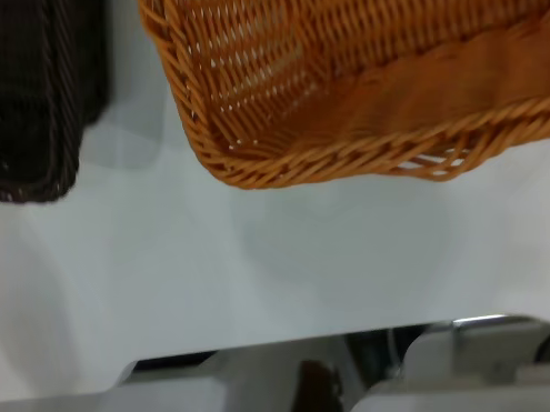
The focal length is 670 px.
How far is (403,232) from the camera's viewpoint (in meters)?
0.375

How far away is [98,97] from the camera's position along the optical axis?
42.4 cm

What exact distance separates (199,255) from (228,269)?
0.081ft

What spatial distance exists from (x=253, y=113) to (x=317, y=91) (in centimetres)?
4.3

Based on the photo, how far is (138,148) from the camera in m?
0.464

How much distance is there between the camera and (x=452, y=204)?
1.169 feet

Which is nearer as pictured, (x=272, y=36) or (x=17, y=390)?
(x=272, y=36)

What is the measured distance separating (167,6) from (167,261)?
0.210 m

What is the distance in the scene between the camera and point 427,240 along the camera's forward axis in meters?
0.369

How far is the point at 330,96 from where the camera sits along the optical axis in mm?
358

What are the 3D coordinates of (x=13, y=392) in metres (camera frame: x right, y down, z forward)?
(-0.248, 0.178, 0.634)

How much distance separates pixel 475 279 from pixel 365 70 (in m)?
0.124

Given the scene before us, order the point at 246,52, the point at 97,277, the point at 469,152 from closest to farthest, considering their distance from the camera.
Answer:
the point at 469,152, the point at 246,52, the point at 97,277

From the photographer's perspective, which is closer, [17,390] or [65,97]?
[65,97]

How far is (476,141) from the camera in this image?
0.820 ft

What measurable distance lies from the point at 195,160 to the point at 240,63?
115 millimetres

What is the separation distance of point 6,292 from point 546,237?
45.6 centimetres

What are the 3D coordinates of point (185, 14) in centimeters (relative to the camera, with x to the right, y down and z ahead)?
(-4.3, -9.1, 32.3)

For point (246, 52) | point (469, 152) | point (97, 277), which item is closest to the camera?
point (469, 152)

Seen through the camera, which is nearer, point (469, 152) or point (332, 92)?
point (469, 152)

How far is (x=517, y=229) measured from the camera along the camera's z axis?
34.2 cm

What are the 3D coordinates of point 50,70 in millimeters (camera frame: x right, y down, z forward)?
(-123, -75, 371)

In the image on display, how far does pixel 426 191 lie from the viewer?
36.2cm
